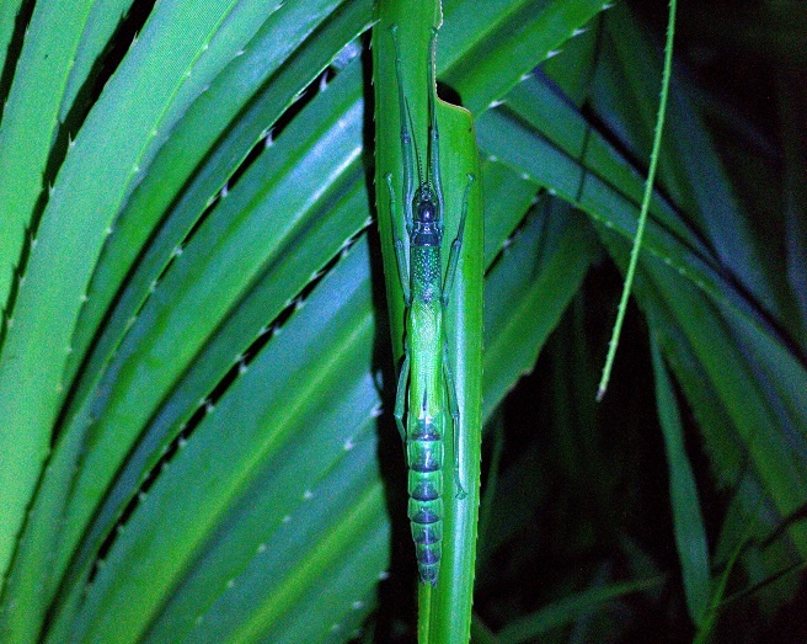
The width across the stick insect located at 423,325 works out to 0.9 centimeters.
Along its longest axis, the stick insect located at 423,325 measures 14.5 centimeters.
